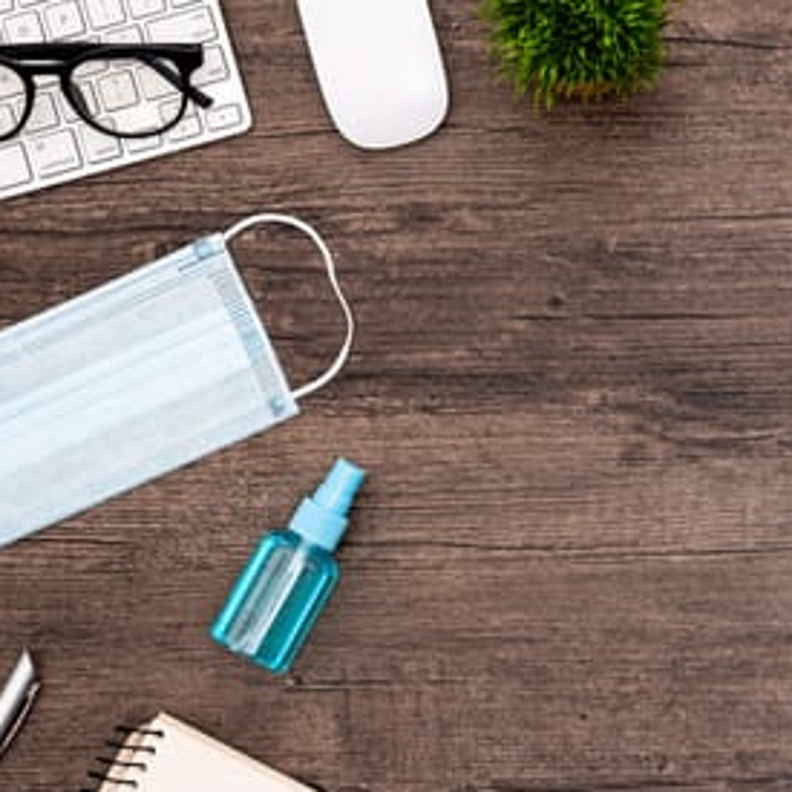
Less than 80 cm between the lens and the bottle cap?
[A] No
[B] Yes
A
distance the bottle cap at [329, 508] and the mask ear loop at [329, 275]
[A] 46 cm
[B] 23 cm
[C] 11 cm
C
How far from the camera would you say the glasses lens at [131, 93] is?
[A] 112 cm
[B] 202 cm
A
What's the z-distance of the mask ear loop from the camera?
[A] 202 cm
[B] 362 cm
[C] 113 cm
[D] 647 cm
C
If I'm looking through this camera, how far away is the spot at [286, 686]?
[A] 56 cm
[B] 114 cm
B
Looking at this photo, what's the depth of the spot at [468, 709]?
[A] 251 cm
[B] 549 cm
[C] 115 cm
C
